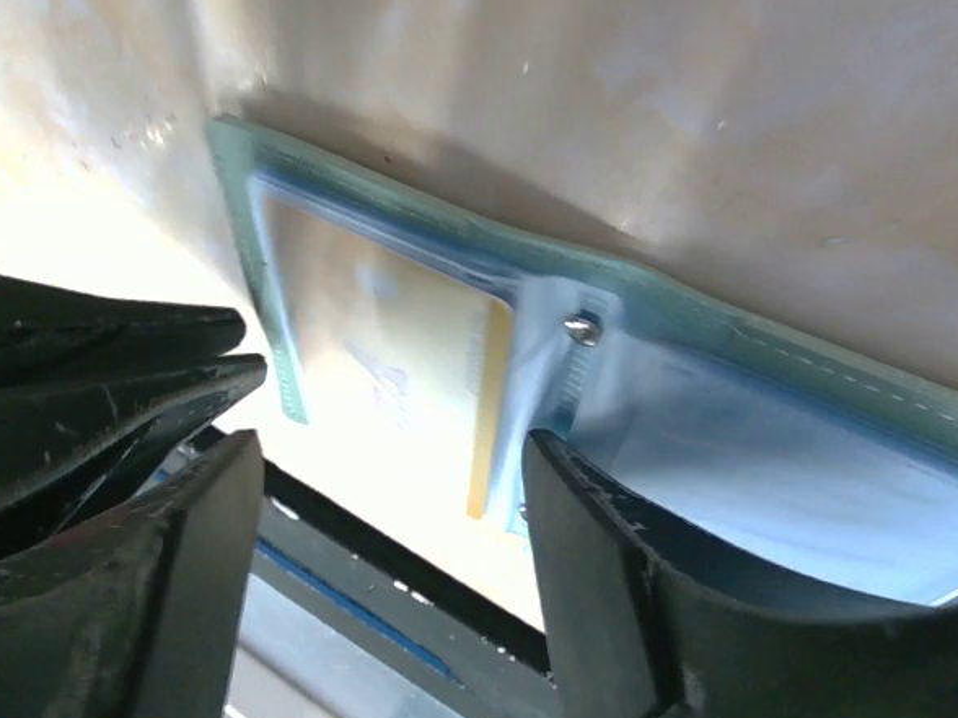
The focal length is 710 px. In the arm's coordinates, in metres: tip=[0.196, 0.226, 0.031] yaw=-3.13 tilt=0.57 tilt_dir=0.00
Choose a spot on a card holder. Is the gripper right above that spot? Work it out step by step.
Card holder: at (887, 485)
Where the gripper would land: (429, 393)
Error right in the image ≈ 0.078 m
Error up in the image ≈ 0.036 m (measured in the arm's xy plane; from this camera angle, the point appears below the landing spot)
Image right, in the arm's axes = (cos(yaw), sin(yaw)) = (cos(-3.13), sin(-3.13)) = (-1.000, -0.012)
Image up, in the arm's axes = (-sin(yaw), cos(yaw)) = (0.012, -1.000)
Move = error right × image right + error up × image up = 0.078 × (-1.000, -0.012) + 0.036 × (0.012, -1.000) = (-0.078, -0.037) m
Goal = tip + move = (0.196, 0.226) + (-0.078, -0.037) = (0.118, 0.189) m
Length of the move = √((-0.078)² + (-0.037)²) = 0.086 m
Lined up (within 0.02 m)? 0.086 ≥ 0.02, so no
